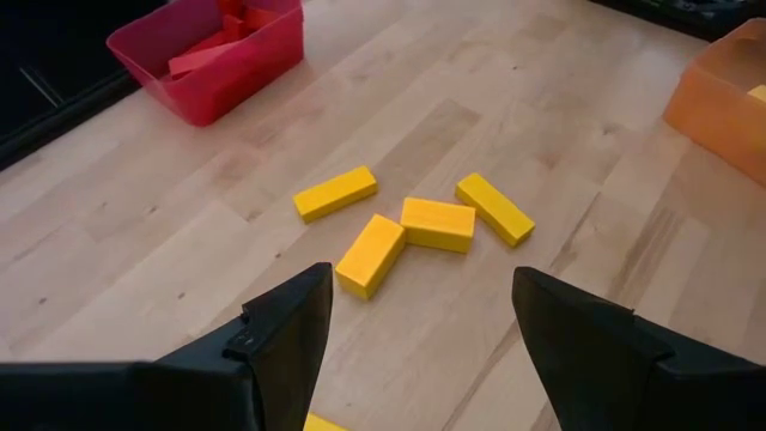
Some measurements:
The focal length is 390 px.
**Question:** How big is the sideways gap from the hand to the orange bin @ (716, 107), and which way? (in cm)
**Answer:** 30.0 centimeters to the right.

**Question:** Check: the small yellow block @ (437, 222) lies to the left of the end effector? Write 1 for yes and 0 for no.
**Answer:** 0

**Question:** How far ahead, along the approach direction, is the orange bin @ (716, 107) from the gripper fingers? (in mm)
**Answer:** ~281 millimeters.

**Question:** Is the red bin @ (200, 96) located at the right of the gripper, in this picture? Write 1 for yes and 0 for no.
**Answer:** 0

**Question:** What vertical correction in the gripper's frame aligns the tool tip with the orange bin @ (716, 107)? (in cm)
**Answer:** 3.2 centimeters up.

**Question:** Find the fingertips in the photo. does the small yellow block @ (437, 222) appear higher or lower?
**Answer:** Higher.

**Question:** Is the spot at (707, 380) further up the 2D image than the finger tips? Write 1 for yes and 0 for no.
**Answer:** 0.

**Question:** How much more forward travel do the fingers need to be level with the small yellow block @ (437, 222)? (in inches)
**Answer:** ~7.9 inches.

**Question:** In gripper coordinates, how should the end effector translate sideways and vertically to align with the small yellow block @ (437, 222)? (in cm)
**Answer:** 3.1 centimeters to the right, then 5.5 centimeters down.

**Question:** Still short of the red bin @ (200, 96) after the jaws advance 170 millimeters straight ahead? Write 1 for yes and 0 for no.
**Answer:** 1

